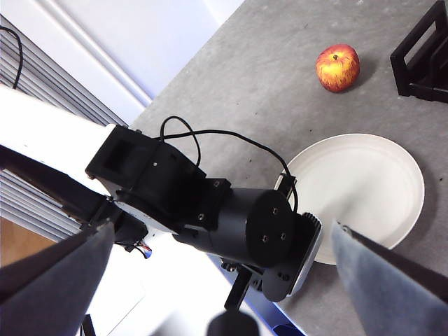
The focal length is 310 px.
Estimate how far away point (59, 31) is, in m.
1.256
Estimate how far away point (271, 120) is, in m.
0.616
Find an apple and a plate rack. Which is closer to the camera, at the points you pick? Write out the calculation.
Apple: at (337, 67), depth: about 51.6 cm
Plate rack: at (423, 55), depth: about 46.0 cm
Comparison: 46.0 < 51.6
Closer to the camera: plate rack
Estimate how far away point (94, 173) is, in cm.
23.2
